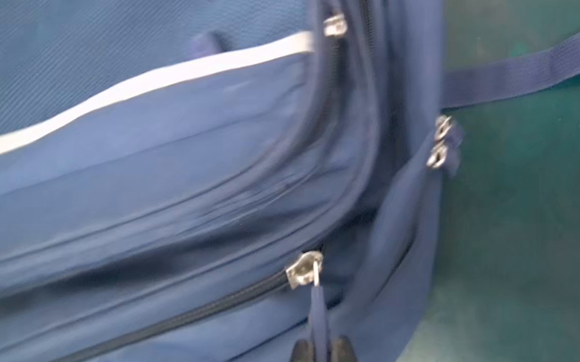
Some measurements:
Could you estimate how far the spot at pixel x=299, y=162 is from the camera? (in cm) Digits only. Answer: 11.5
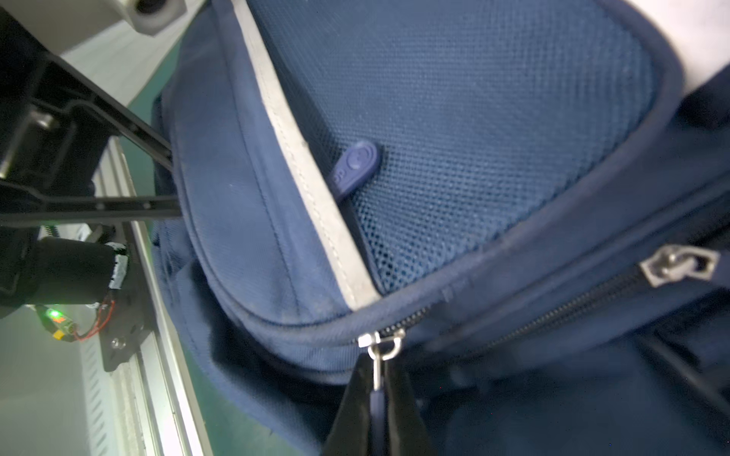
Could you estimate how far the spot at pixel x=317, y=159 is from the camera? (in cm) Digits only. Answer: 9.6
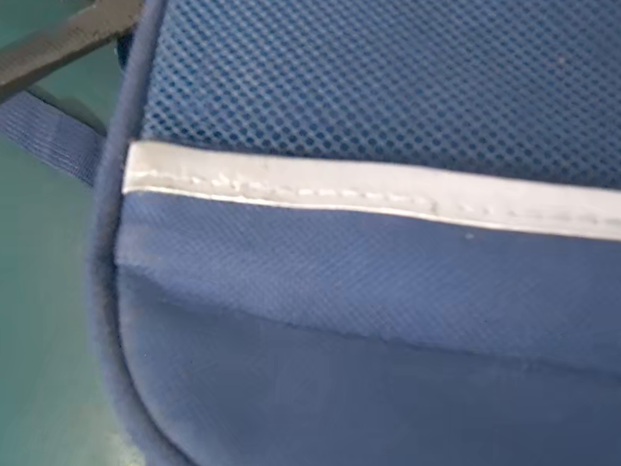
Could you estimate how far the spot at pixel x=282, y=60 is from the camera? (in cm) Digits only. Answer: 8.9
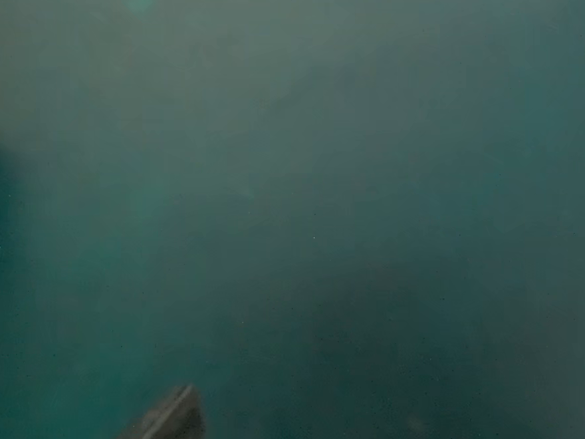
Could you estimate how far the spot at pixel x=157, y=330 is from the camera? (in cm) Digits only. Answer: 16.8
